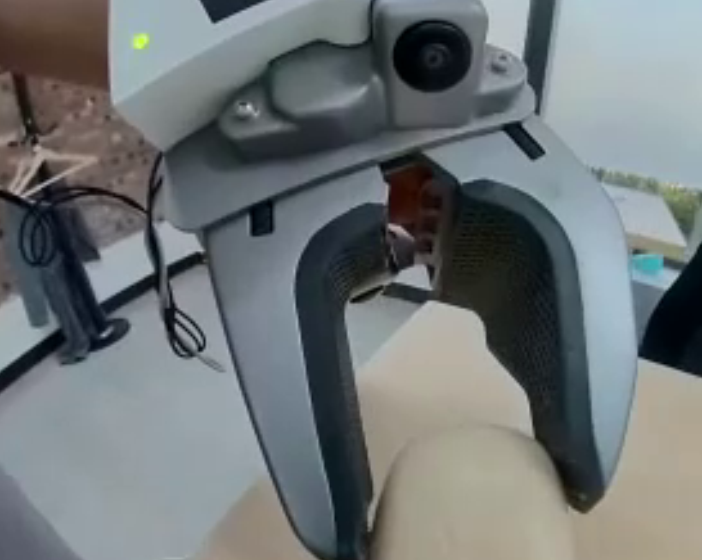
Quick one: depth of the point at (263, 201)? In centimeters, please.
about 13.0cm
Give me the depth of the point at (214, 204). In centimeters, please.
about 13.3cm
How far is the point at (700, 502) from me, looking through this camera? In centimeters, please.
about 15.4cm
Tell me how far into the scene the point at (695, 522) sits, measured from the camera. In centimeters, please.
about 14.5cm
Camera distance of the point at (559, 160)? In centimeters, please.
about 12.0cm
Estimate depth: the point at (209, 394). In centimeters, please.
about 159.2cm
